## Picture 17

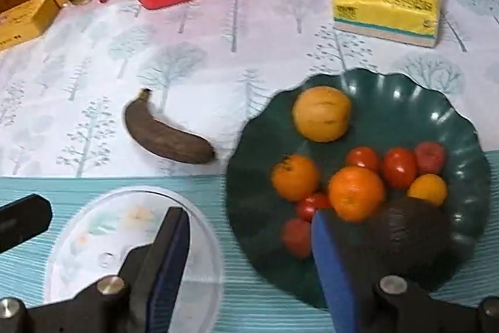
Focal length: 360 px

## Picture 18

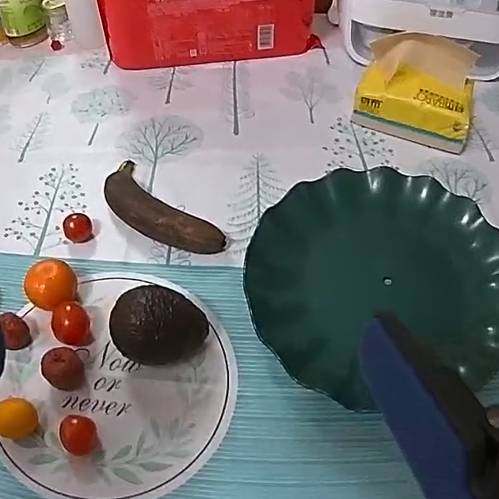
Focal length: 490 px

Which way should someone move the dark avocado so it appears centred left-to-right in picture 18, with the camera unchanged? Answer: right
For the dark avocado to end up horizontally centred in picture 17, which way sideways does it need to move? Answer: left
